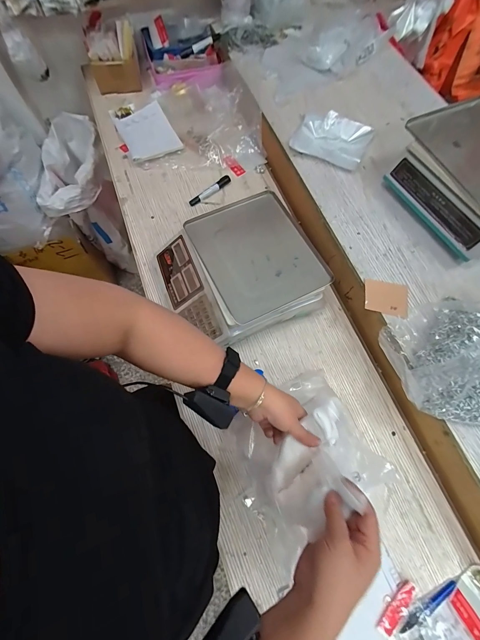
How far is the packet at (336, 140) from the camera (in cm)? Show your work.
Edge pixels: (298, 126), (364, 154)
True span: about 18.4 cm
Apparent span = sqrt((364 - 298)^2 + (154 - 126)^2) = 72 px
Focal length: about 290 px
Distance from the camera = focal length * true span / apparent span = 290 * 18.4 / 72 = 74.1 cm
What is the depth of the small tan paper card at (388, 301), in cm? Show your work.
Edge pixels: (364, 298), (407, 298)
True span: about 8.9 cm
Apparent span = 407 - 364 = 43 px
Distance from the camera = focal length * true span / apparent span = 290 * 8.9 / 43 = 60.0 cm
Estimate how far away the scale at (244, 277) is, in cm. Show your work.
Edge pixels: (169, 301), (311, 243)
True span: about 33.4 cm
Apparent span = sqrt((311 - 169)^2 + (301 - 243)^2) = 153 px
Distance from the camera = focal length * true span / apparent span = 290 * 33.4 / 153 = 63.3 cm
